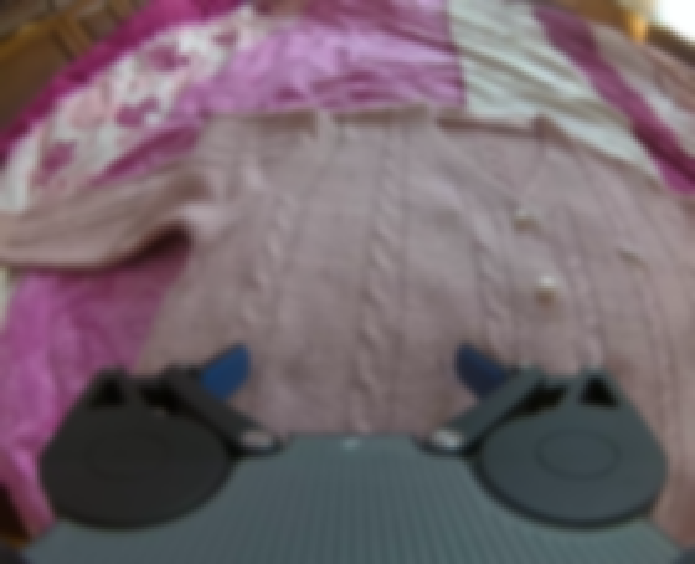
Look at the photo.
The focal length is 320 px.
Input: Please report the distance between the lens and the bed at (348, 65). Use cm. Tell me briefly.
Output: I'd say 43.2 cm.
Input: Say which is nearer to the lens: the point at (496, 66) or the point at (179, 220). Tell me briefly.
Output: the point at (179, 220)
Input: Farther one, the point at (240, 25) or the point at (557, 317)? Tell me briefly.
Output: It's the point at (240, 25).
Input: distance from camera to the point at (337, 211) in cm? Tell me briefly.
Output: Depth: 23.3 cm.
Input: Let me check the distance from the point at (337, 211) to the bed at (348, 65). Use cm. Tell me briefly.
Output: I'd say 33.7 cm.
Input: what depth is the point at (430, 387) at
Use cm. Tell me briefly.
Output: Around 15.4 cm.
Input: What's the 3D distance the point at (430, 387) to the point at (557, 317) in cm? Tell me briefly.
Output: I'd say 9.1 cm.
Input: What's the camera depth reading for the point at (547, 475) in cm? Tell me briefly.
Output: It's about 4.2 cm away.
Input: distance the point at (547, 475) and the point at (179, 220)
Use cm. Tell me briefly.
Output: Close to 23.2 cm.
